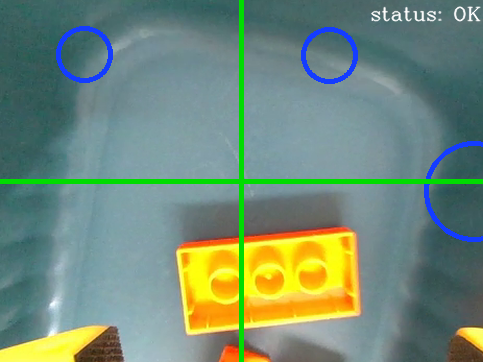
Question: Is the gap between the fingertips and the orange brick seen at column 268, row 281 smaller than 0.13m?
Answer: Yes.

